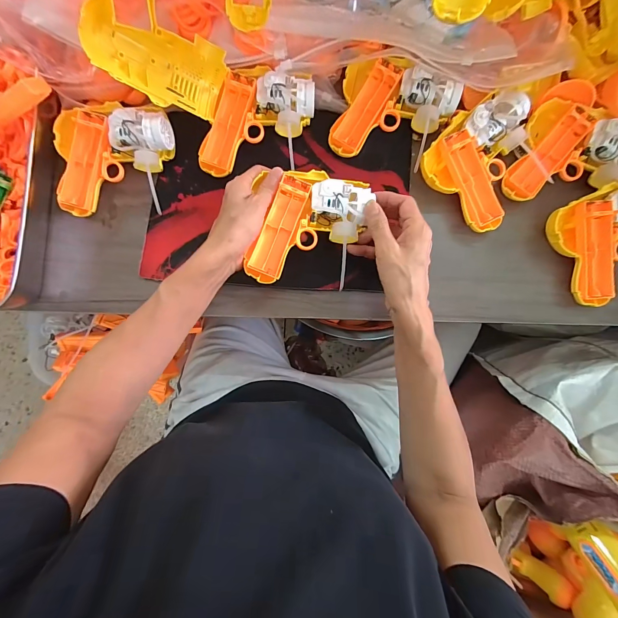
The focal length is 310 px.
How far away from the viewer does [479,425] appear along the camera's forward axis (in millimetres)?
430

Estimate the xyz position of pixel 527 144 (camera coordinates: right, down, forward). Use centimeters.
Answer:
(26.0, -19.5, 36.8)

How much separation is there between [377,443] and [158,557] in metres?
0.35

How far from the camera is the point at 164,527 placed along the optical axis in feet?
0.58

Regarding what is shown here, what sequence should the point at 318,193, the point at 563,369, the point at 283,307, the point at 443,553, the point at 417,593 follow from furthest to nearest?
the point at 563,369 > the point at 283,307 > the point at 318,193 > the point at 443,553 > the point at 417,593

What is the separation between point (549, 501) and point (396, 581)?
0.34m

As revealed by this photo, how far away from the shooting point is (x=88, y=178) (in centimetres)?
36.7

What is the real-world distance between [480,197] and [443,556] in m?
0.36

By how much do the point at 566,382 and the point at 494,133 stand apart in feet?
1.02

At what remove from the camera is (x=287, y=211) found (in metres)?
0.35

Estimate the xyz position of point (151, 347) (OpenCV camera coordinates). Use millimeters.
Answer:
(-151, 37, 296)

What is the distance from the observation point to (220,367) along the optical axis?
18.80 inches

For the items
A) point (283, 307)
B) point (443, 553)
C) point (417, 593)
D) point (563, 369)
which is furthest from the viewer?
point (563, 369)

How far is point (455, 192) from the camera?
0.37 metres

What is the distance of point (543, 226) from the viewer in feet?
1.23

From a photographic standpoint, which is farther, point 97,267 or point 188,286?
point 97,267

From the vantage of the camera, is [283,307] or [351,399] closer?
[283,307]

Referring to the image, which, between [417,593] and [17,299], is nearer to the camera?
[417,593]

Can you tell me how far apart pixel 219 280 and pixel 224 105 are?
217 mm

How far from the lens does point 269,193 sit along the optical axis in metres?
0.33

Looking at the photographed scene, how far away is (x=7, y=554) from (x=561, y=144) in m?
0.59

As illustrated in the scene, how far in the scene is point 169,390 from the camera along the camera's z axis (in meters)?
0.56

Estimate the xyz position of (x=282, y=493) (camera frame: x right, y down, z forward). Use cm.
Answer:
(-1.9, 13.0, 21.7)
